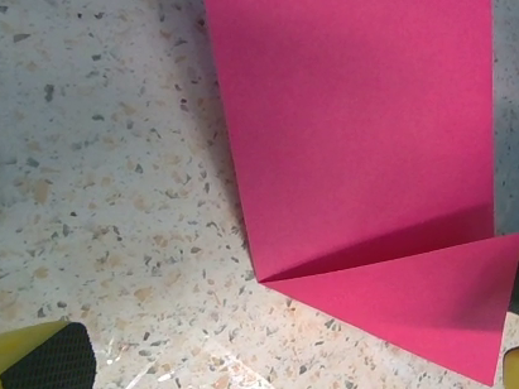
hand lateral shift for the paper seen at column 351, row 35: Right: 7 millimetres
estimated depth of the paper: 143 millimetres
hand-cam up/down offset from the tool axis to the paper: Up: 42 millimetres
